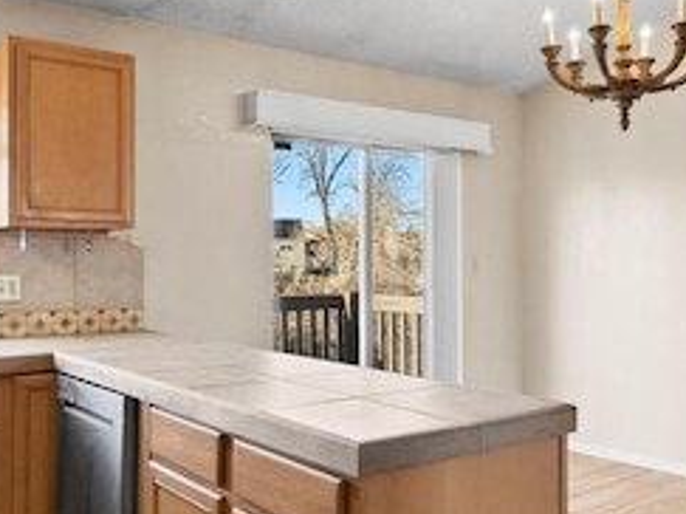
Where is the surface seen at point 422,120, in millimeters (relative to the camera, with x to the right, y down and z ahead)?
(454, -805, 4439)

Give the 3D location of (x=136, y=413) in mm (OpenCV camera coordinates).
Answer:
(-592, 446, 2149)

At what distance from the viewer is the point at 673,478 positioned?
4322 mm

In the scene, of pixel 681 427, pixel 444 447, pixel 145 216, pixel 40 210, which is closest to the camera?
pixel 444 447

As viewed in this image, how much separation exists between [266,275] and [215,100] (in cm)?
92

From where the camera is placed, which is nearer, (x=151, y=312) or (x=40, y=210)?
(x=40, y=210)

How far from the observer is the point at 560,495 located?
1669 millimetres

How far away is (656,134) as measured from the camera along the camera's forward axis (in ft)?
14.5

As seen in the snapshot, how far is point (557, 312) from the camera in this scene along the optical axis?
16.4 feet

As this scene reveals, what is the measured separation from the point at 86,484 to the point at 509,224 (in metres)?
3.48

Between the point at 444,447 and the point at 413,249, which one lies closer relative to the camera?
the point at 444,447

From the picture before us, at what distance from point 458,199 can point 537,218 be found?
642mm

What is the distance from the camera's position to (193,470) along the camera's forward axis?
1.85 meters

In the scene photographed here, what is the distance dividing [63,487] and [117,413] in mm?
552

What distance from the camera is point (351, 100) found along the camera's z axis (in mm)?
4279

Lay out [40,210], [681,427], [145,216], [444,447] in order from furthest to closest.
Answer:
[681,427] → [145,216] → [40,210] → [444,447]

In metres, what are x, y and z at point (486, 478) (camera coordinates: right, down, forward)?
(0.29, 0.44, 1.53)

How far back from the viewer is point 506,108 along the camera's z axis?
5091mm

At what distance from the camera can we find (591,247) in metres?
4.79

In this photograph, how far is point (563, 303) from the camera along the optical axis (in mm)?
4958

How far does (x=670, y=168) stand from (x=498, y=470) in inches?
132

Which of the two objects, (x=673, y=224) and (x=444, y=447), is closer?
(x=444, y=447)

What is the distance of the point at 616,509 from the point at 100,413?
8.81 feet
